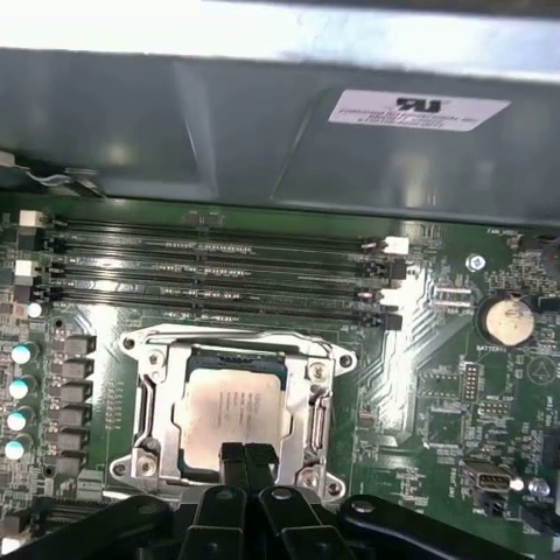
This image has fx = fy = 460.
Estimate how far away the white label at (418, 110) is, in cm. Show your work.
Physical size ≈ 3.1 cm
Opposite edges: (336, 105), (493, 116)
Apparent size = √((493 - 336)² + (116 - 105)²) = 157 px
Distance = focal length · physical size / apparent size = 460 · 3.1 / 157 = 9.1 cm
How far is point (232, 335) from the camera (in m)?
0.201
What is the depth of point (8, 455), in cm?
19.8
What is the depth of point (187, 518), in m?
0.109
